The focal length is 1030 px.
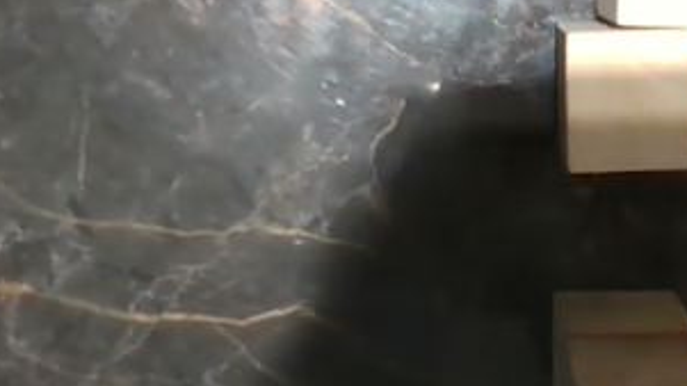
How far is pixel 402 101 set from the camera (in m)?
0.245

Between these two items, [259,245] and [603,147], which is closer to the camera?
[603,147]

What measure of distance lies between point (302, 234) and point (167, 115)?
0.042 metres

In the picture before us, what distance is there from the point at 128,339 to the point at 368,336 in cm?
5.9

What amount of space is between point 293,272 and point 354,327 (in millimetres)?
21

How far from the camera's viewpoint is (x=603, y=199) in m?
0.245

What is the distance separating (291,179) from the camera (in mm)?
252

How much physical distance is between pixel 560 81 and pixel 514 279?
2.08 inches

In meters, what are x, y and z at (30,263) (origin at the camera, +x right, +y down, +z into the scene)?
(-0.075, 0.017, 0.264)

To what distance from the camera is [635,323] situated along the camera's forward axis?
0.698 feet

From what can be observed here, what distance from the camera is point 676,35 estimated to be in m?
0.206

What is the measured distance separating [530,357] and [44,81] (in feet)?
0.440

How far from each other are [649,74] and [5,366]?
173 millimetres

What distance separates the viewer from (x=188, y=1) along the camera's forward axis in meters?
0.245

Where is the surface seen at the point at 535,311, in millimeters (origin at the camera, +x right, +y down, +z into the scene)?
(47, 30, 253)

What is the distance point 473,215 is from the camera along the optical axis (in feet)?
0.819

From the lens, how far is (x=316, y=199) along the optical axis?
25.3 centimetres

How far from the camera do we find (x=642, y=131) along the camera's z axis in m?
0.211

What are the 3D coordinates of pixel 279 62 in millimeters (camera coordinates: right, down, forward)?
(-15, -31, 246)

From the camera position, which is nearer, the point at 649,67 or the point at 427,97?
the point at 649,67

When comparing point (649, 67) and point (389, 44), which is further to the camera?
point (389, 44)
